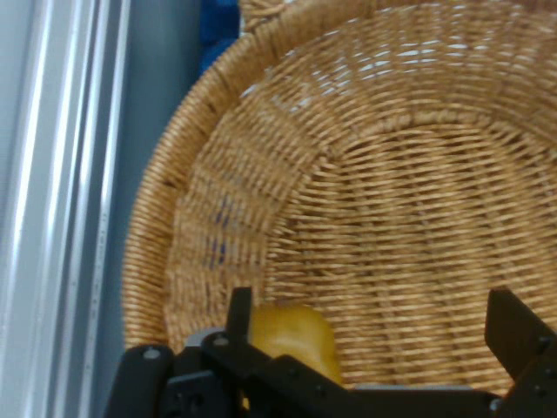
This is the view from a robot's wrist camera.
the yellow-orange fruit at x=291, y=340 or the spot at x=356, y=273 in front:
yellow-orange fruit at x=291, y=340
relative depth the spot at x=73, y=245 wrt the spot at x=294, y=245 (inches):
5
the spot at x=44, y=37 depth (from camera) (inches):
17
